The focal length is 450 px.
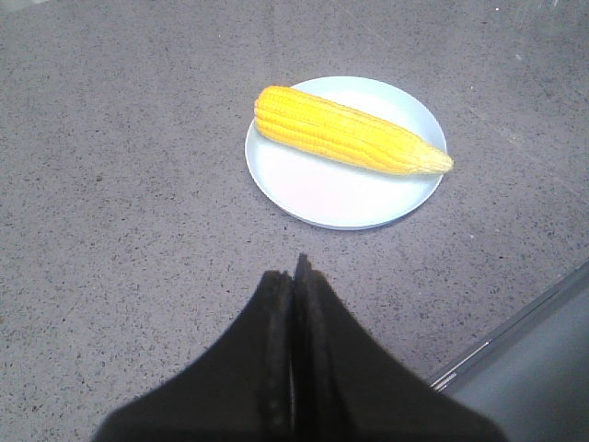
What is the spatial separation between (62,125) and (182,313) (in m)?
0.254

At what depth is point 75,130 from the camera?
46.0 centimetres

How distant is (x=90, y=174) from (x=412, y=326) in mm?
315

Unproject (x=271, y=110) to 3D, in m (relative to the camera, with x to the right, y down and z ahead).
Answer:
(-0.021, -0.080, 0.401)

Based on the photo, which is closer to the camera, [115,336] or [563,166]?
[115,336]

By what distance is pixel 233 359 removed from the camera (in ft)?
0.248

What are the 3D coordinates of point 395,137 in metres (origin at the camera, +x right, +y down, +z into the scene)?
(0.084, -0.053, 0.377)

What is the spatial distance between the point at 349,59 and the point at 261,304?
0.459 metres

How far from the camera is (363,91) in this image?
0.464 meters

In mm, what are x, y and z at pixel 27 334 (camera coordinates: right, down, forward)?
(-199, 99, 337)

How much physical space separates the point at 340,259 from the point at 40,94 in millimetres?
376

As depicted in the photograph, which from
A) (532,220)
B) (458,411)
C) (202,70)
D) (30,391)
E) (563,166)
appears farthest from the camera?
(202,70)

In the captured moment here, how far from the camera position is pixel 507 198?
39.7 cm

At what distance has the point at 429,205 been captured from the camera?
0.394 m

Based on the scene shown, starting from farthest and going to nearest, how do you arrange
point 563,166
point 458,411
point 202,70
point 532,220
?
point 202,70 → point 563,166 → point 532,220 → point 458,411

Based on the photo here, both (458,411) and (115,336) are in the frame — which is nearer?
(458,411)

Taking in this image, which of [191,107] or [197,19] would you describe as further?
[197,19]

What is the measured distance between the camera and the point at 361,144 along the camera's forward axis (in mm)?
381

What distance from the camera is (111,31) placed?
0.560 metres

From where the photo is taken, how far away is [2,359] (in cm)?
32.7

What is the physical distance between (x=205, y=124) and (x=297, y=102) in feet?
0.370

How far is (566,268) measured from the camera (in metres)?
0.357

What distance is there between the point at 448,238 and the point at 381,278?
69 mm
